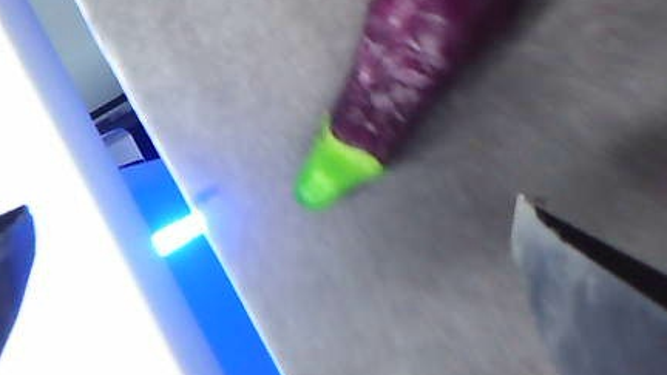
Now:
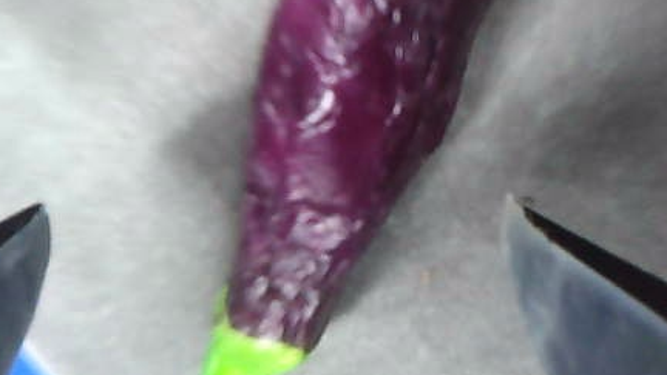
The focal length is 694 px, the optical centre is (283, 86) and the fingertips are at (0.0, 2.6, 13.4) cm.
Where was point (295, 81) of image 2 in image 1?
out of view
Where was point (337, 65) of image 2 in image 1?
out of view
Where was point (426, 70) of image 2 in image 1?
out of view
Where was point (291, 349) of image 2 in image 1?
[373, 159]
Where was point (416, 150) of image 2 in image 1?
[492, 24]
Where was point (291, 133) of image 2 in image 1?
out of view
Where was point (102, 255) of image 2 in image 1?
[233, 88]
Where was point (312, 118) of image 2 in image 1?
out of view
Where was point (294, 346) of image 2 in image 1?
[375, 157]
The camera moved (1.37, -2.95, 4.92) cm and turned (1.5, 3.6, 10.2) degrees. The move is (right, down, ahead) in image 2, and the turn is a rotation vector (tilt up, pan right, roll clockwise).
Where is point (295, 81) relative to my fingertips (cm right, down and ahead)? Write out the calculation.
Same point in image 1: out of view, so can't triangulate
Depth ≈ 11.7 cm
Right of the camera = (x - centre x) * depth / focal length = (295 - 283) * 11.7 / 694 = 0.2 cm
Down from the camera = (y - centre y) * depth / focal length = (81 - 86) * 11.7 / 694 = -0.1 cm
Offset = (right, down, depth) - fingertips = (0.2, -0.1, 11.7) - (0.0, 2.6, 13.4) = (0.2, -2.7, -1.7) cm
Between the fingers? no
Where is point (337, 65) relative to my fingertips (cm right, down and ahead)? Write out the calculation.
Same point in image 1: out of view, so can't triangulate
Depth ≈ 11.4 cm
Right of the camera = (x - centre x) * depth / focal length = (337 - 283) * 11.4 / 694 = 0.9 cm
Down from the camera = (y - centre y) * depth / focal length = (65 - 86) * 11.4 / 694 = -0.3 cm
Offset = (right, down, depth) - fingertips = (0.9, -0.3, 11.4) - (0.0, 2.6, 13.4) = (0.9, -2.9, -2.0) cm
Between the fingers? no
